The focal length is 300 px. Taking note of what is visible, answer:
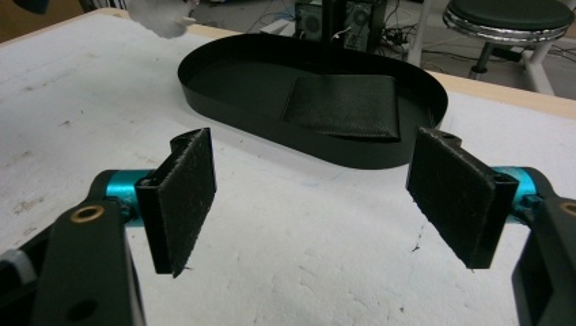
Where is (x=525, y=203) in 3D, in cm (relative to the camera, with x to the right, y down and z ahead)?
(6.2, 1.1, 7.6)

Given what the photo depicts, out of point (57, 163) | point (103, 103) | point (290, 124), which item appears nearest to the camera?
point (290, 124)

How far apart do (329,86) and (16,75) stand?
1.415 feet

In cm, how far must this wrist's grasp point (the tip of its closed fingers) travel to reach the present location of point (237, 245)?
11.8

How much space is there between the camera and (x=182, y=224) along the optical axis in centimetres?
8.4

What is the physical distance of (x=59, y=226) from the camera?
0.065 metres

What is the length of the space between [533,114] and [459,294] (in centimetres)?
22.8

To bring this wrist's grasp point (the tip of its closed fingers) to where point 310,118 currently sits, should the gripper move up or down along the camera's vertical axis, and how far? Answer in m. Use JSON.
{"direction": "up", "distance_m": 0.049}

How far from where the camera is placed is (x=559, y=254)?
0.058 m

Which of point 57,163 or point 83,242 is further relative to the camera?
point 57,163

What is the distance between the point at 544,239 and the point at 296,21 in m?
1.634

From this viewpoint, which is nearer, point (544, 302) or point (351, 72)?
point (544, 302)

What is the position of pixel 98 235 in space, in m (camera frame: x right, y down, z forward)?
(-0.040, 0.015, 0.062)

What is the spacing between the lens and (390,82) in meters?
0.311

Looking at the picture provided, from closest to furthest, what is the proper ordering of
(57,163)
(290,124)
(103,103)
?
(290,124)
(57,163)
(103,103)

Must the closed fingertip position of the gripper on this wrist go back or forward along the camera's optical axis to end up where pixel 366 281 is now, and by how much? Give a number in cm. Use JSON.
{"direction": "forward", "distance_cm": 7.4}

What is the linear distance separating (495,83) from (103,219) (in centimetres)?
186.5

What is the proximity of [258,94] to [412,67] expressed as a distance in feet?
0.563

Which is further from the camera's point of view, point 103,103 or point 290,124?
point 103,103

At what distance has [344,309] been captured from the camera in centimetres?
17.5

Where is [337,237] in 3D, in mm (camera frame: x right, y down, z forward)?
(35, 53, 209)

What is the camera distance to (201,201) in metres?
0.098

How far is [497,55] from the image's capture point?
1697mm

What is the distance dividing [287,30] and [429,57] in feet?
2.843

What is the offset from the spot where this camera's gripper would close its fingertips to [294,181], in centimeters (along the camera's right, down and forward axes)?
(-0.3, 0.9, 13.5)

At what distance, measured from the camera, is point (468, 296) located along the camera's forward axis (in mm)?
176

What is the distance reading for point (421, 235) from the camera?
20.7 centimetres
